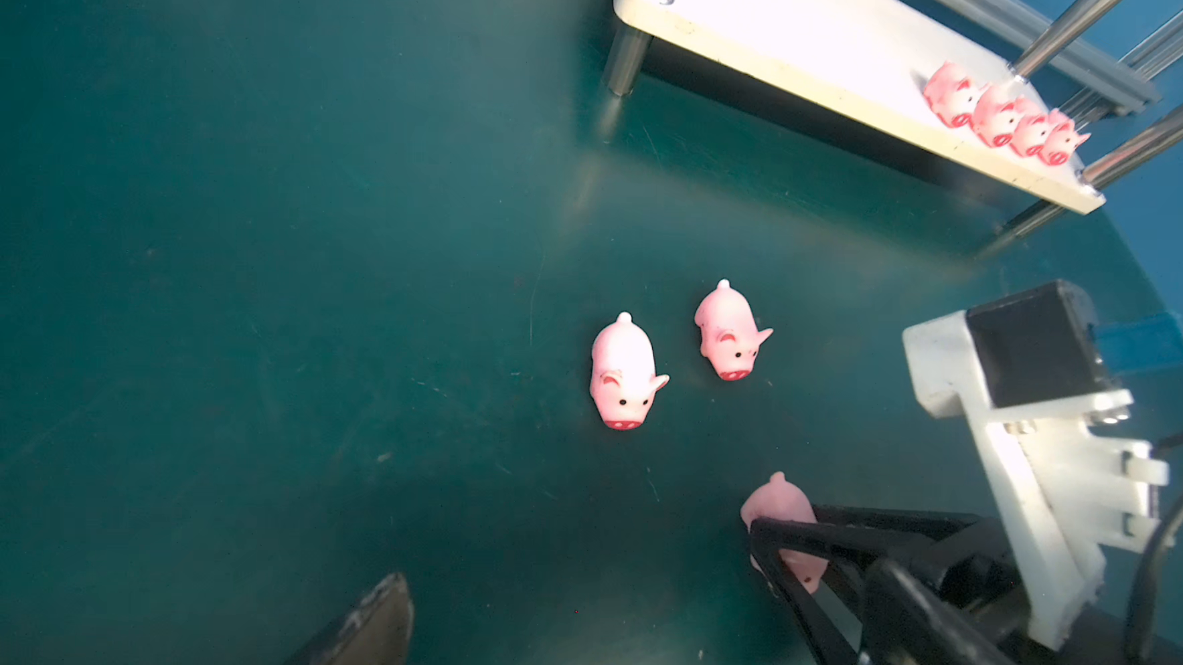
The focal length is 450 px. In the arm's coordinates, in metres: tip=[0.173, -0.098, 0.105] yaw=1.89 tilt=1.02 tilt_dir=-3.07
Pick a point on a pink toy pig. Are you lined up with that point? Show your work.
Pink toy pig: at (725, 319)
Going straight down, the gripper lands at: (530, 593)
Gap right in the image ≈ 0.086 m
Gap up in the image ≈ 0.119 m
Image right, in the arm's axes = (cos(yaw), sin(yaw)) = (cos(1.89), sin(1.89)) = (-0.314, 0.949)
Image up, in the arm's axes = (-sin(yaw), cos(yaw)) = (-0.949, -0.314)
Move = gap right · image right + gap up · image up = 0.086 · (-0.314, 0.949) + 0.119 · (-0.949, -0.314) = (-0.140, 0.044) m
New position = tip + move = (0.173, -0.098) + (-0.140, 0.044) = (0.033, -0.054) m
Distance to move = √((-0.140)² + 0.044²) = 0.147 m
Lined up (within 0.02 m)? 0.147 ≥ 0.02, so no
